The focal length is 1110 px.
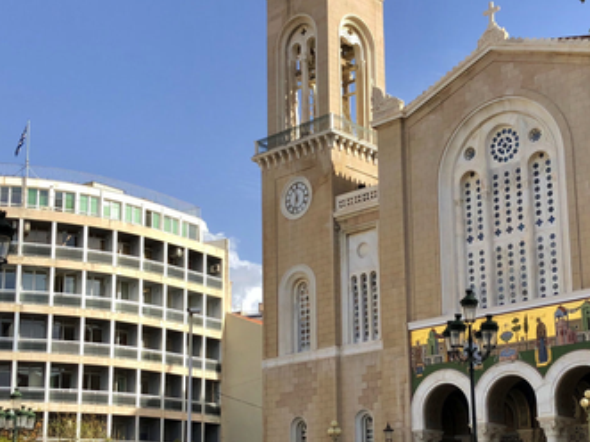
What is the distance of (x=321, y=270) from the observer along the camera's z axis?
41.5m

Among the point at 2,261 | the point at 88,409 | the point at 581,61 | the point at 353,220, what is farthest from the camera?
the point at 88,409

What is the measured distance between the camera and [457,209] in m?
37.4

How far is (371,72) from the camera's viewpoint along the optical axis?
4629 cm

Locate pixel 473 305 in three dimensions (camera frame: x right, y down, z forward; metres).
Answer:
(3.84, 1.83, 23.66)

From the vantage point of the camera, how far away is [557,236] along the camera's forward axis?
34.2 m

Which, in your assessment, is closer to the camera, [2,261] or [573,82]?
[2,261]

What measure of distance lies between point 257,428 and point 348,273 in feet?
88.5

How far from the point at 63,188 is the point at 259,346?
592 inches

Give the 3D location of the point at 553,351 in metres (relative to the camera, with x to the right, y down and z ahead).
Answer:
(7.91, 4.01, 33.39)

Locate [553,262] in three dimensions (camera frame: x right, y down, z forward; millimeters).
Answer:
(8086, 1308, 34178)

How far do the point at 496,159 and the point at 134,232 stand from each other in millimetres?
31116

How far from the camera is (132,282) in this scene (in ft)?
208

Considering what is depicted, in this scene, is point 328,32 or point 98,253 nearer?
point 328,32

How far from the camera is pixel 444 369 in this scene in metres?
36.2

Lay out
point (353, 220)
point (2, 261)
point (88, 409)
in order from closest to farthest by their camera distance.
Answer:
point (2, 261), point (353, 220), point (88, 409)

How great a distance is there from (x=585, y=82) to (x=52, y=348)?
3467cm

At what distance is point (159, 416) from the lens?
61.9m

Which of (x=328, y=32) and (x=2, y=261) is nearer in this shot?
(x=2, y=261)

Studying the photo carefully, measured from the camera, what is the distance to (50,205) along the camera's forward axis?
6202 cm

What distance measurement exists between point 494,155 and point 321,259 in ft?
26.8

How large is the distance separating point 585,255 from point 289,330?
13591mm

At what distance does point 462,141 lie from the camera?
37.8 metres
